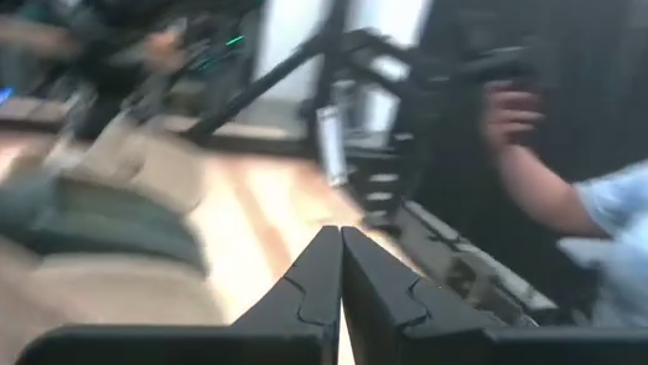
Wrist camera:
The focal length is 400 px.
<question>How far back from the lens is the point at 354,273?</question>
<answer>0.09 m.</answer>
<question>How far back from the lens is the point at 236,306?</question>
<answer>0.36 m.</answer>
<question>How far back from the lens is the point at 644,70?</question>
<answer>1.21 m.</answer>
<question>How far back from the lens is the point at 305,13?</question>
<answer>3.21 m.</answer>
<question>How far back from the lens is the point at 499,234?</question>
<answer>2.36 m.</answer>
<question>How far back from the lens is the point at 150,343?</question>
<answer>0.03 m.</answer>
